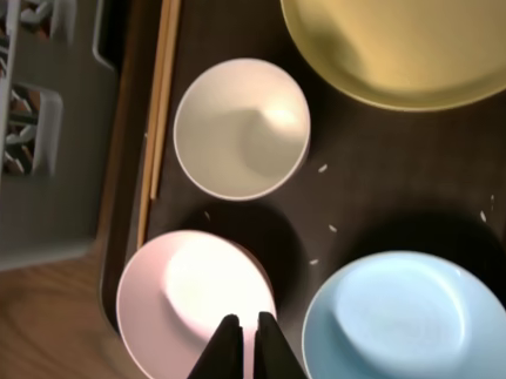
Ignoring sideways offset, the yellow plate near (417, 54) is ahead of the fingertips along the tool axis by 20.2 centimetres.
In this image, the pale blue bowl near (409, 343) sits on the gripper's right.
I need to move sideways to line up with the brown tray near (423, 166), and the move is 12.2 centimetres right.
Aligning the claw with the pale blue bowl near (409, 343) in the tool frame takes 11.5 centimetres right and 12.5 centimetres down.
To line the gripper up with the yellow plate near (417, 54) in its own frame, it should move 11.5 centimetres right and 5.9 centimetres up.
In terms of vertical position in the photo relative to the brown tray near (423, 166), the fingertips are further down.
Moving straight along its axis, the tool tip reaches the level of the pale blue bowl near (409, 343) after 13.1 centimetres.
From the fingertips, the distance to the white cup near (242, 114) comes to 20.9 centimetres.
